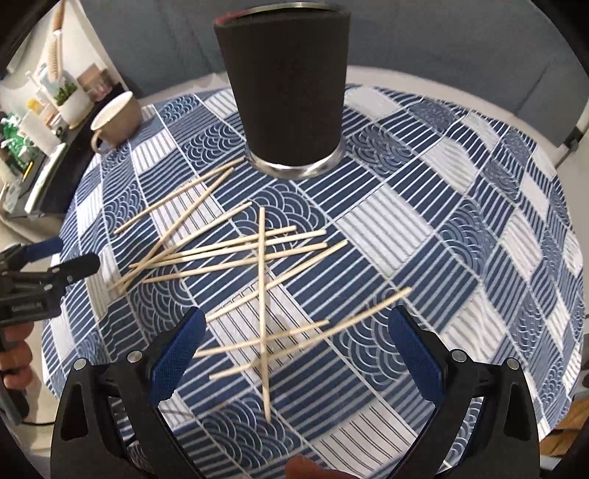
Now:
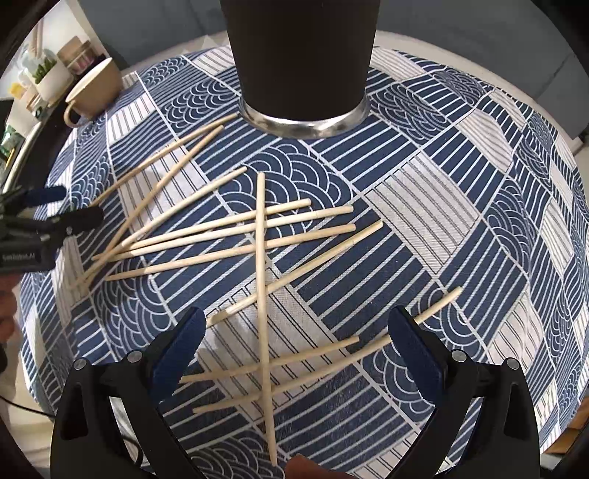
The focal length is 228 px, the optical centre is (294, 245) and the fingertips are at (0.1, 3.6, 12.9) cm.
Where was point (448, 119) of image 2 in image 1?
[414, 152]
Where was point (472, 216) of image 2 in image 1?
[425, 233]
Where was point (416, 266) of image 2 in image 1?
[372, 272]
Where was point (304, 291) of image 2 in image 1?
[290, 288]
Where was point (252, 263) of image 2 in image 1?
[256, 269]
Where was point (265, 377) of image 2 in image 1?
[263, 349]
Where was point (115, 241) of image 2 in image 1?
[151, 253]
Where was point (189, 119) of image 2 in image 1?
[206, 160]
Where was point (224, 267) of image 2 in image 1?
[236, 272]
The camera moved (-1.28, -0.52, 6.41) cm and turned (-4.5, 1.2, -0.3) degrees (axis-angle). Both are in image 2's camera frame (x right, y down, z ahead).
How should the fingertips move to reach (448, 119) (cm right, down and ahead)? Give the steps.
Same point in image 1: (414, 152)
Lens distortion: too large to triangulate
Depth ≈ 16.5 cm
Right of the camera ≈ 15.7 cm
Down from the camera ≈ -12.8 cm
From the fingertips = (right, down, depth) - fingertips = (15.7, -12.8, 16.5) - (0.1, 3.6, 12.9) = (15.6, -16.4, 3.6) cm
If I closed now, would that point be between the fingertips? no
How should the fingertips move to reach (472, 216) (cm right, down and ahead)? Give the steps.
Same point in image 1: (425, 233)
Lens distortion: too large to triangulate
Depth ≈ 13.6 cm
Right of the camera ≈ 13.9 cm
Down from the camera ≈ -2.2 cm
From the fingertips = (right, down, depth) - fingertips = (13.9, -2.2, 13.6) - (0.1, 3.6, 12.9) = (13.8, -5.8, 0.7) cm
If I closed now, would that point be between the fingertips? no
